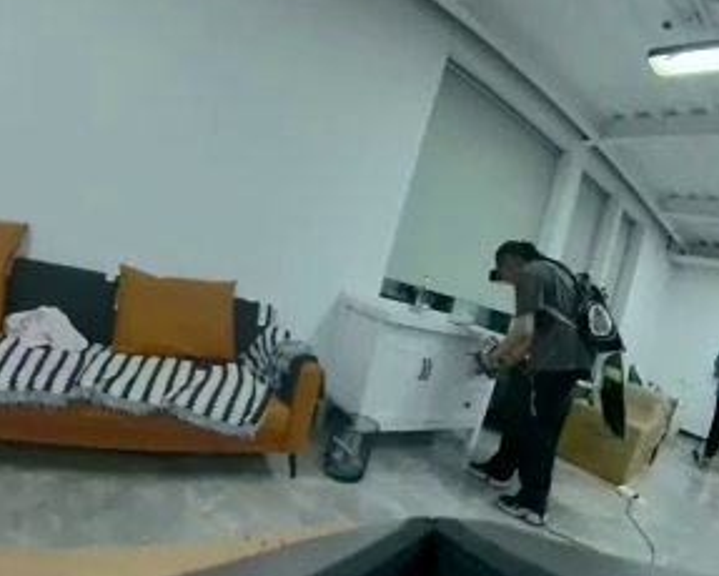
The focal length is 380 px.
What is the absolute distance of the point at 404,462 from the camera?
1918mm

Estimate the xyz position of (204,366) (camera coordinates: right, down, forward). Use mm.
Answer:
(-654, 316, 1545)

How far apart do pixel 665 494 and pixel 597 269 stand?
7.958 feet

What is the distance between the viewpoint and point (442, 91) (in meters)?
2.485

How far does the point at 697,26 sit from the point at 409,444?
3114 millimetres

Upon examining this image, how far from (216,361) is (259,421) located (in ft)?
1.462

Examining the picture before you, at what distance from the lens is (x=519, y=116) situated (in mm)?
2836

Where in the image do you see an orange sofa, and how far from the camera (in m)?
[88,424], 1.084 m

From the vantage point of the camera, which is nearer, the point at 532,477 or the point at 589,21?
the point at 532,477

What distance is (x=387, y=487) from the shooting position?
63.78 inches

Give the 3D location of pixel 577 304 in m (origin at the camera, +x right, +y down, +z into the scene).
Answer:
(1.038, 0.060, 1.620)

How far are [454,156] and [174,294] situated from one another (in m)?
2.029

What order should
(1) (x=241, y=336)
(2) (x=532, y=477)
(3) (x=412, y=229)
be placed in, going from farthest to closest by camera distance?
(3) (x=412, y=229), (1) (x=241, y=336), (2) (x=532, y=477)

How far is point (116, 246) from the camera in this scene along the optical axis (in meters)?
1.638

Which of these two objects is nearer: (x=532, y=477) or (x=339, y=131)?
(x=532, y=477)

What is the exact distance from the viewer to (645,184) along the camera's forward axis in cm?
349.6

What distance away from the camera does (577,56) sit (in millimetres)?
2279

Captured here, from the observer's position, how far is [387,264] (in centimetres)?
251.5
